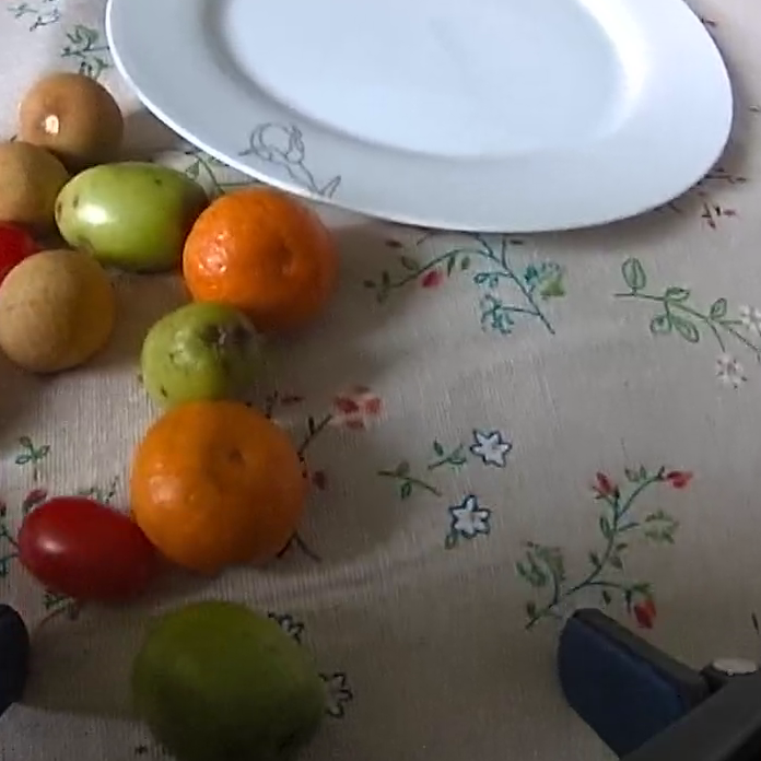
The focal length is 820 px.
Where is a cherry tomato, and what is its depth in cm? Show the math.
Location: (84, 549)
Endpoints: (21, 525), (154, 578)
Size in pixels = sqrt((154 - 21)**2 + (578 - 525)**2) = 143 px
Physical size ~ 2.8 cm
Distance from the camera = focal length * physical size / size in pixels = 820 * 2.8 / 143 = 16.1 cm
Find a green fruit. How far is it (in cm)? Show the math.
Location: (224, 689)
Endpoints: (154, 619), (291, 755)
Size in pixels = sqrt((291 - 154)**2 + (755 - 619)**2) = 193 px
Physical size ~ 3.2 cm
Distance from the camera = focal length * physical size / size in pixels = 820 * 3.2 / 193 = 13.6 cm
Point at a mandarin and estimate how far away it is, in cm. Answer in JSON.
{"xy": [214, 483], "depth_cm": 14.1}
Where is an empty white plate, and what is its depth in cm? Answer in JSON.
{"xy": [686, 105], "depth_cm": 21.8}
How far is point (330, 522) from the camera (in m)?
0.164
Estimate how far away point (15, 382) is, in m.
0.179
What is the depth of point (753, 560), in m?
0.158
